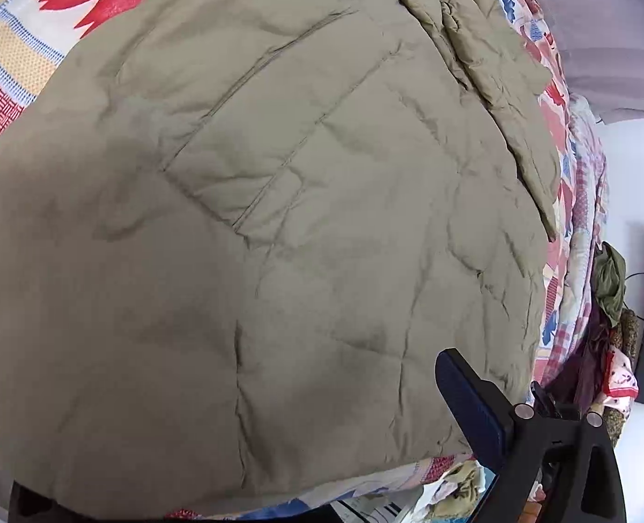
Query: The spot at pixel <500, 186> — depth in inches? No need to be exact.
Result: 10
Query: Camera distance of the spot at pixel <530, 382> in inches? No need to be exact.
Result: 14
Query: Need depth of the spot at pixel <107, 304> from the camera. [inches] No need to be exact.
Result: 3
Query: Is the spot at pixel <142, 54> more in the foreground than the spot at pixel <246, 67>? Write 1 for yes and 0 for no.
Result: 1
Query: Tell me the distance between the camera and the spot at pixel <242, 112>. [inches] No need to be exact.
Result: 4
